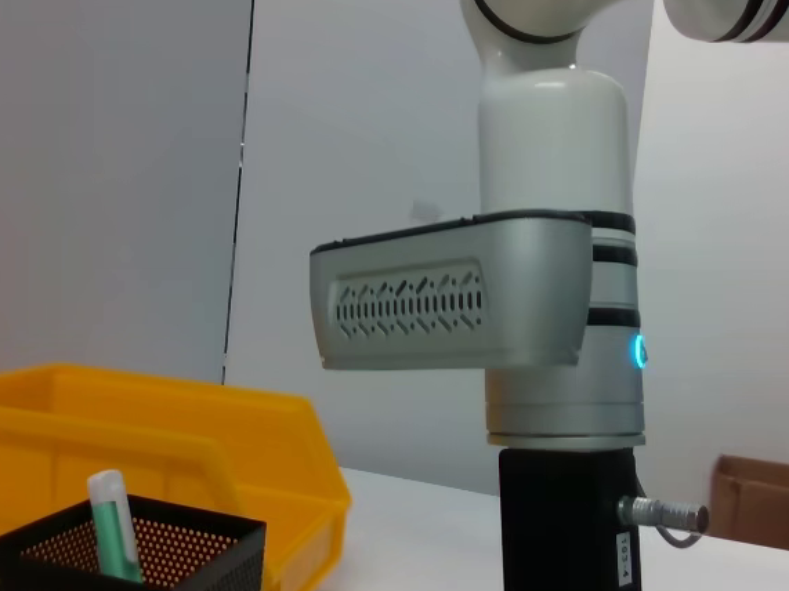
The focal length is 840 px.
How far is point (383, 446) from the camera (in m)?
0.889
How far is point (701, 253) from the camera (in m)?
2.708
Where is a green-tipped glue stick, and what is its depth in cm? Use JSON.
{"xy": [113, 525], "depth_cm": 32.3}
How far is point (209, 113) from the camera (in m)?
0.819
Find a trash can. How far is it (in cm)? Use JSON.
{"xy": [136, 442], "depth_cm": 41.2}
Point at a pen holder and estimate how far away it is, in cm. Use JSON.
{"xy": [191, 579], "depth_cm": 27.0}
